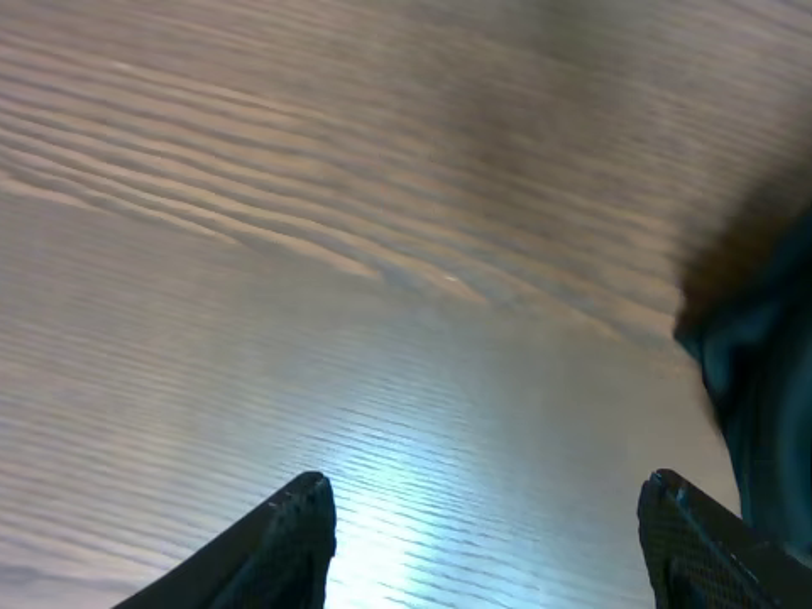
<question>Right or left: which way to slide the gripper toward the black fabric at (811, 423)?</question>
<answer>right</answer>
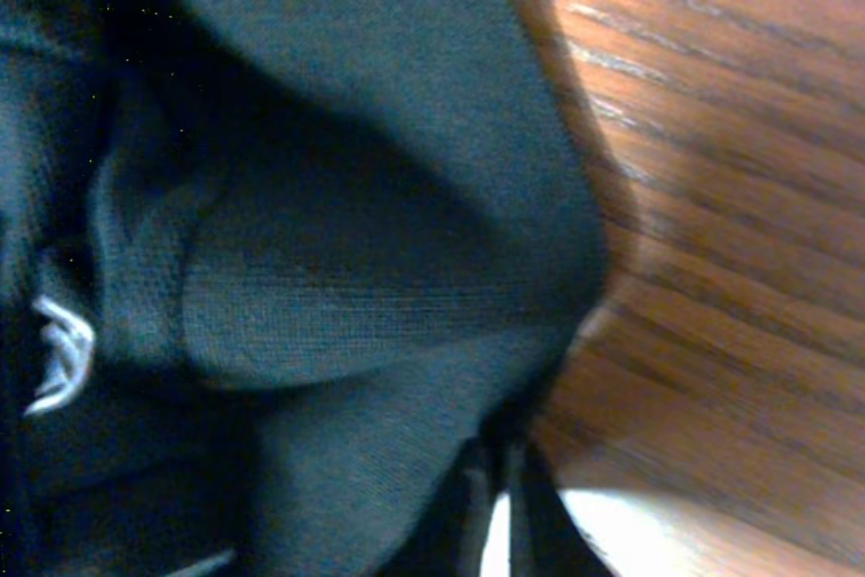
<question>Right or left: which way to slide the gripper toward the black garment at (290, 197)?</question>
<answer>left</answer>
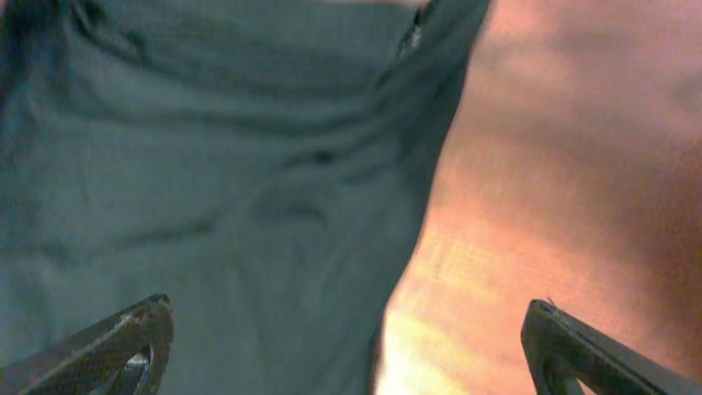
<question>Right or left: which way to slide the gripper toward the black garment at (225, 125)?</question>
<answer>left</answer>
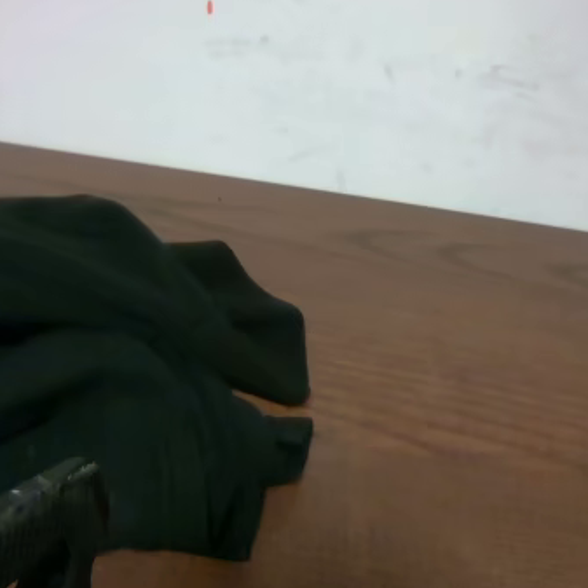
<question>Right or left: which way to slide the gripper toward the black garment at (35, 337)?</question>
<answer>left</answer>
